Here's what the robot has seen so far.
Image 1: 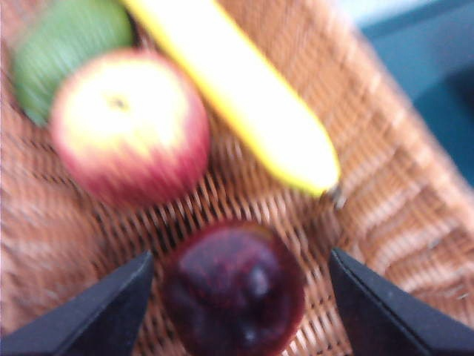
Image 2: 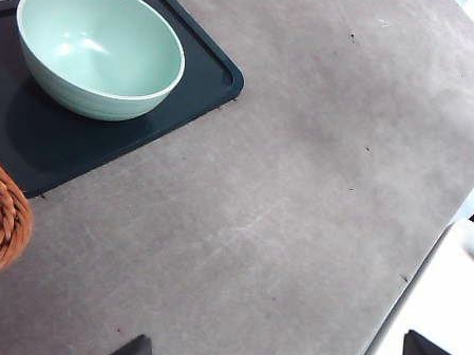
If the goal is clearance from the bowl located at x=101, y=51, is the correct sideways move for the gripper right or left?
Right
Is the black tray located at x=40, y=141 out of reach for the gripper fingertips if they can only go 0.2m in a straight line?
Yes
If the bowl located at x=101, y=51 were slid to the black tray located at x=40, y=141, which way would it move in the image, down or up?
Down
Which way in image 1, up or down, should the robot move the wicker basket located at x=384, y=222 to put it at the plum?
Down
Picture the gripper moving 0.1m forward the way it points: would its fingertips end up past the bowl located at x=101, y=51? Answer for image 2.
No
